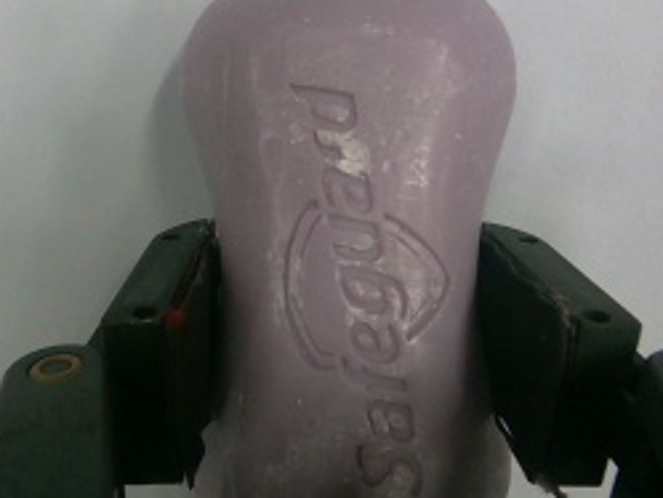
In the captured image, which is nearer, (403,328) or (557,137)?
(403,328)

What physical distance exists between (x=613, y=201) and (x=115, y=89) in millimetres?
96

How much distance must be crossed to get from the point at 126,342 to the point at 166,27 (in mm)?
65

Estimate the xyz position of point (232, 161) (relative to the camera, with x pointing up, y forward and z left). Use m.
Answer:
(0.012, 0.081, 0.014)

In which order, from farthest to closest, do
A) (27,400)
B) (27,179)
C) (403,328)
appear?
1. (27,179)
2. (403,328)
3. (27,400)

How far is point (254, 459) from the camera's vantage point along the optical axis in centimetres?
8.1

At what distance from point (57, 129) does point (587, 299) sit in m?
0.094

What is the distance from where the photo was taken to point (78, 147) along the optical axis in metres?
0.107

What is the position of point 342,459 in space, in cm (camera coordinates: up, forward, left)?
(-2.9, 7.9, -0.1)

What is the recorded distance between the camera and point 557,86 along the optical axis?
110mm

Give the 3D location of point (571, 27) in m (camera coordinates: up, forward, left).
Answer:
(0.041, 0.110, -0.044)

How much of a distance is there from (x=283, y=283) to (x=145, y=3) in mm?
64

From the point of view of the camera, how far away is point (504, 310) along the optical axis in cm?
8.5

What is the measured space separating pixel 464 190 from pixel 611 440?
0.037 meters

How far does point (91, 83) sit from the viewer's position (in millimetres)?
106

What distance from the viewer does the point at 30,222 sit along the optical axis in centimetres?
10.7

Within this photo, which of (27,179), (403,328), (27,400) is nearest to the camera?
(27,400)

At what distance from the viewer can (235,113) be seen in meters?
0.080

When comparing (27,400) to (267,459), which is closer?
(27,400)

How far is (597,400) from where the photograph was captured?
0.073 metres

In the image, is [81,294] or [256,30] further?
[81,294]

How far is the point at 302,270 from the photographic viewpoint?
0.079m
